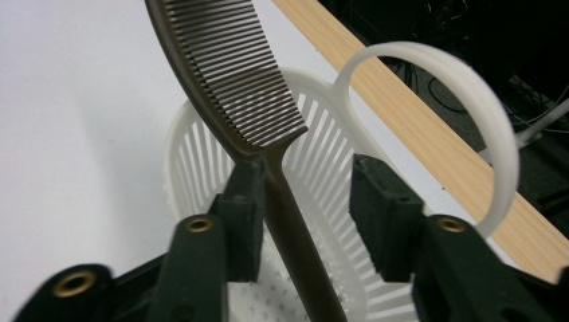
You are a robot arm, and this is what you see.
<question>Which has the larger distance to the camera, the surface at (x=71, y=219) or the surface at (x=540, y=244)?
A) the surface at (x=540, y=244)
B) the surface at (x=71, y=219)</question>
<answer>A) the surface at (x=540, y=244)</answer>
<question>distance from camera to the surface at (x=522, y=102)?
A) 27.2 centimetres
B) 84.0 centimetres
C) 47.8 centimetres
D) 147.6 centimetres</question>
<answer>D) 147.6 centimetres</answer>
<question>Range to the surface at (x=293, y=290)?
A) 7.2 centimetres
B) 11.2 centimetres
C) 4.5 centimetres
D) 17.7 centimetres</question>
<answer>D) 17.7 centimetres</answer>
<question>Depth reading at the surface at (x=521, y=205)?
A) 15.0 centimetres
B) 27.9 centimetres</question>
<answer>B) 27.9 centimetres</answer>
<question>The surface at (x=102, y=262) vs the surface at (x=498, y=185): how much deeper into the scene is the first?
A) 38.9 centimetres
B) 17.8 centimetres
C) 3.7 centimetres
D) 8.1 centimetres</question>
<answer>D) 8.1 centimetres</answer>
